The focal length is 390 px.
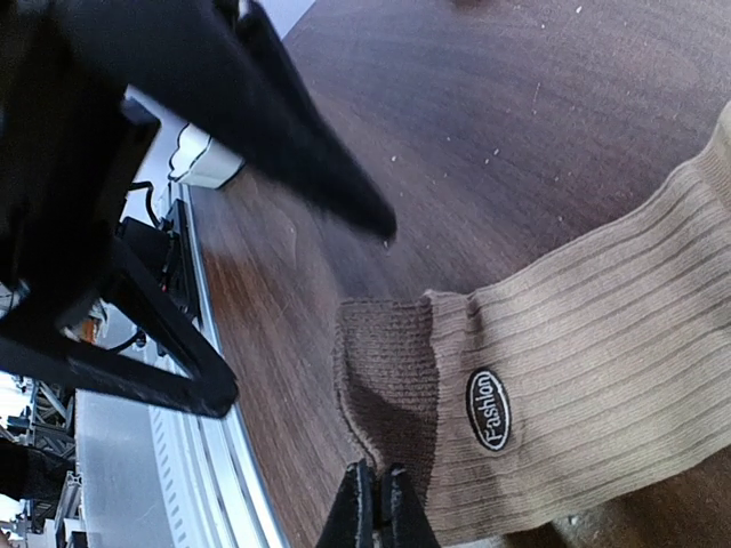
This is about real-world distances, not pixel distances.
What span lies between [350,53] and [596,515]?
318 mm

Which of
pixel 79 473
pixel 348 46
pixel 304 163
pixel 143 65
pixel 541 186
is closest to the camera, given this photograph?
pixel 143 65

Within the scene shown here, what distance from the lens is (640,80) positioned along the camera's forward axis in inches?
4.47

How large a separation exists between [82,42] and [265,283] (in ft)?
0.658

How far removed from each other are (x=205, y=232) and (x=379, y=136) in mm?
210

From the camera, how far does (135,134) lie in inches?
3.70

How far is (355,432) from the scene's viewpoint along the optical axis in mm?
97

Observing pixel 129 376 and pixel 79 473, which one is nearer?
pixel 129 376

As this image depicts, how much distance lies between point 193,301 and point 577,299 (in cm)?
27.9

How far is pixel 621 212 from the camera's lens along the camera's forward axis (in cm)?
10.9

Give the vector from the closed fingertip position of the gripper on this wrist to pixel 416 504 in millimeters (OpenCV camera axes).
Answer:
(8, -7, -22)

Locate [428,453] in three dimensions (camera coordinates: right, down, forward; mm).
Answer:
(18, 57, 112)

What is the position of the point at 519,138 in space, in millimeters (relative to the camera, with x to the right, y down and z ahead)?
(61, -55, 146)

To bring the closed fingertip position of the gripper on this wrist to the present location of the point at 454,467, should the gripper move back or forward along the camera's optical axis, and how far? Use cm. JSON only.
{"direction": "forward", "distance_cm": 1.8}

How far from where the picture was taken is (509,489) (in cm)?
10.0

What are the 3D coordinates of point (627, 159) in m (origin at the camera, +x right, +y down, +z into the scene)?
(0.090, -0.040, 0.112)

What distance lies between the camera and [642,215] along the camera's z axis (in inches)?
4.08

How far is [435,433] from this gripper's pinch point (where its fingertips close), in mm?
30

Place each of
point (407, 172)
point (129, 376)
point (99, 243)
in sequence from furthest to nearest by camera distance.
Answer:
point (407, 172) → point (99, 243) → point (129, 376)

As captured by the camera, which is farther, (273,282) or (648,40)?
(273,282)

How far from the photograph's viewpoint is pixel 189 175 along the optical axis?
30.5 centimetres

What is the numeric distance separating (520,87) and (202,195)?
1.102ft

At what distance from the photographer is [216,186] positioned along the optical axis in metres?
0.339

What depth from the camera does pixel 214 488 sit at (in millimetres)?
205

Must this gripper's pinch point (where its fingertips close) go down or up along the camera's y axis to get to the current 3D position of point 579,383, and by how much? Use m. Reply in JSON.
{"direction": "up", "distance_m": 0.021}

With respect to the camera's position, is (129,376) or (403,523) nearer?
(403,523)

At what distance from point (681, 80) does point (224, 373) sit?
0.642ft
